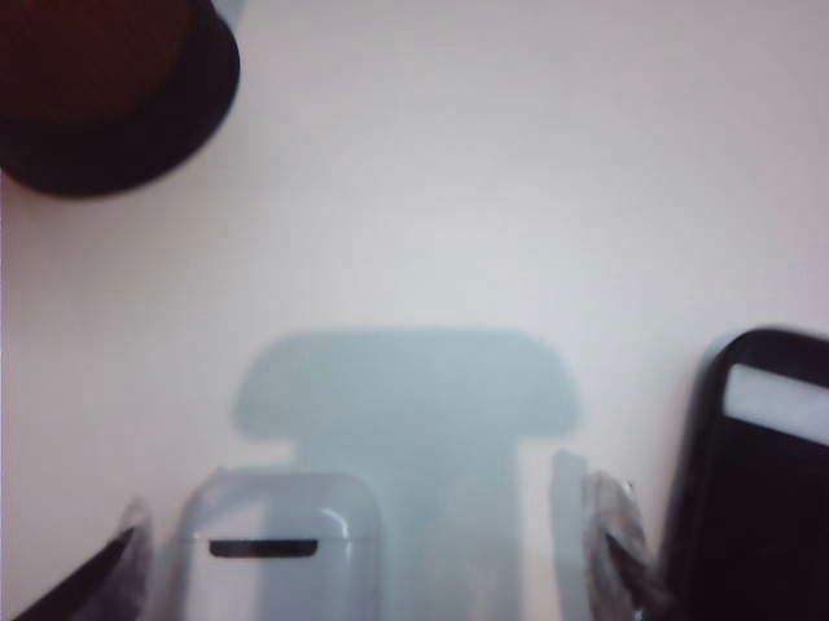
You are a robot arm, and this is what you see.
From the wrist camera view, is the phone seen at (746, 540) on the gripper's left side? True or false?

false

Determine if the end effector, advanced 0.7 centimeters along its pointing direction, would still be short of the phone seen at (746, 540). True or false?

true

